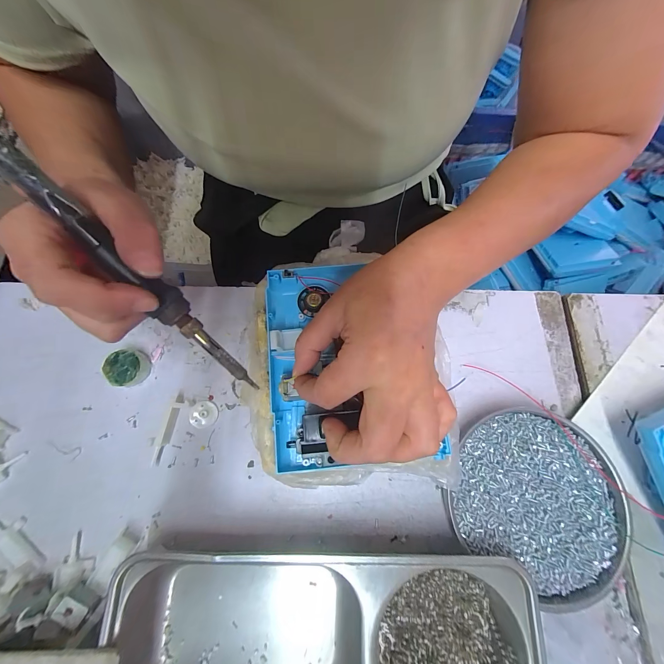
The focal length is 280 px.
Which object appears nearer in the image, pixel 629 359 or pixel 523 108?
pixel 523 108

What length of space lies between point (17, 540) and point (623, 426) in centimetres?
51.6

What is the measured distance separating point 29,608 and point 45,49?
40.6 cm

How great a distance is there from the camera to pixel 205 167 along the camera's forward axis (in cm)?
24.0

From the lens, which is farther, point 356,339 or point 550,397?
point 550,397

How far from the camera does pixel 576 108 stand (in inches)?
7.84

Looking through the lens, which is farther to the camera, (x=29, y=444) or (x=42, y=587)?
(x=29, y=444)

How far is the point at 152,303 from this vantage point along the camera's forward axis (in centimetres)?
15.1

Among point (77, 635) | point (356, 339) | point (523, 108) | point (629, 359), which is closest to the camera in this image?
point (356, 339)

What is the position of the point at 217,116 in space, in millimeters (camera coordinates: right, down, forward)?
(-81, -152, 199)

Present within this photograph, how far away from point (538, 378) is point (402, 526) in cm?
18.5

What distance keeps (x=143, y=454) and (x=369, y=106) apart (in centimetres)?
32.4

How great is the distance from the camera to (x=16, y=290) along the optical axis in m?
0.276

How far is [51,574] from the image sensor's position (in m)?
0.216

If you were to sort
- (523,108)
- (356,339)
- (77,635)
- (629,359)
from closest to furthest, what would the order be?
(356,339) → (77,635) → (523,108) → (629,359)

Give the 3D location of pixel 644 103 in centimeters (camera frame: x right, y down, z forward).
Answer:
(22.0, -16.1, 19.7)

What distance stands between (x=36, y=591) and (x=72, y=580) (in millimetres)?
21

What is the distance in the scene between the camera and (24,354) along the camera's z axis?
26.5 centimetres

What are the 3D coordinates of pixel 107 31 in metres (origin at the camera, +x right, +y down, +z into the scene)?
(-0.139, -0.186, 0.174)

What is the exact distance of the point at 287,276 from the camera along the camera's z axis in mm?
241

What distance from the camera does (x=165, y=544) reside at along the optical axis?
22.5 cm

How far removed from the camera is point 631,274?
62.4 cm

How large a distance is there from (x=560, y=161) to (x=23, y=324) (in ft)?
1.619
